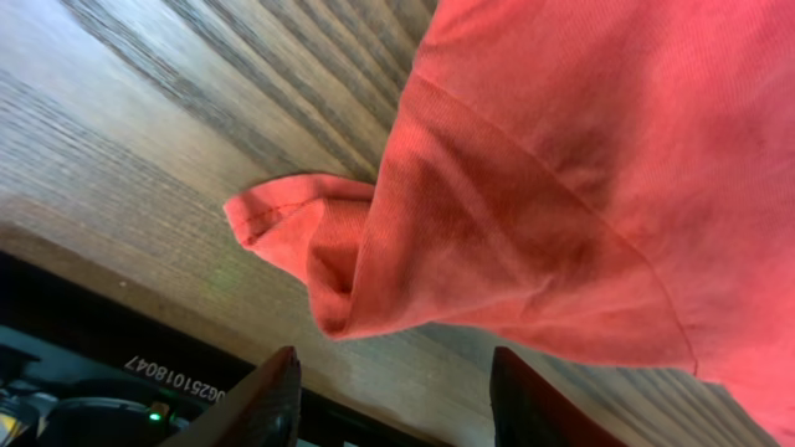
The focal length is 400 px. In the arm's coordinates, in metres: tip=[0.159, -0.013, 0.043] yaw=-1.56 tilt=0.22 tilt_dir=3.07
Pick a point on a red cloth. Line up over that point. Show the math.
Red cloth: pixel (573, 222)
Spot straight below the gripper: (399, 214)
Offset right in the image ~ 0.051 m
Offset up in the image ~ 0.012 m
Image right, in the arm's axes = (cos(yaw), sin(yaw)) = (cos(-1.56), sin(-1.56)) = (0.011, -1.000)
Image up, in the arm's axes = (-sin(yaw), cos(yaw)) = (1.000, 0.011)
Move = offset right * image right + offset up * image up = 0.051 * (0.011, -1.000) + 0.012 * (1.000, 0.011) = (0.013, -0.051) m
New position = tip + move = (0.159, -0.013) + (0.013, -0.051) = (0.172, -0.064) m
Length of the move = sqrt(0.013**2 + (-0.051)**2) = 0.053 m
Lined up already (within 0.02 m)? 0.053 >= 0.02, so no
